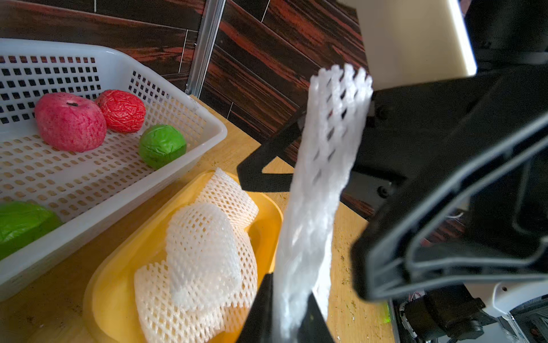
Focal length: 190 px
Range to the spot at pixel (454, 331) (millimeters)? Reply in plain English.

It's roughly 333 mm from the lens.

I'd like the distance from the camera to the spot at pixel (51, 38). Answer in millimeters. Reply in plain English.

Depth: 276 mm.

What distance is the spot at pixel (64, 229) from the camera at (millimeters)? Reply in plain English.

The depth is 149 mm.

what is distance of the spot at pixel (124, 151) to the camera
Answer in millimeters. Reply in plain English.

Looks like 333 mm.

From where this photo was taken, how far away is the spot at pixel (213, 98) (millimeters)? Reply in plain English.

It's about 636 mm away.

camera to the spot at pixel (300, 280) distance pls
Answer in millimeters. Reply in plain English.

It's about 70 mm away.

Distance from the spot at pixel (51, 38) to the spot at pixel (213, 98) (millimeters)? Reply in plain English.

About 378 mm, straight-line.

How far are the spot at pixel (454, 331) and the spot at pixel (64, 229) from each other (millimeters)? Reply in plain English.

roughly 550 mm

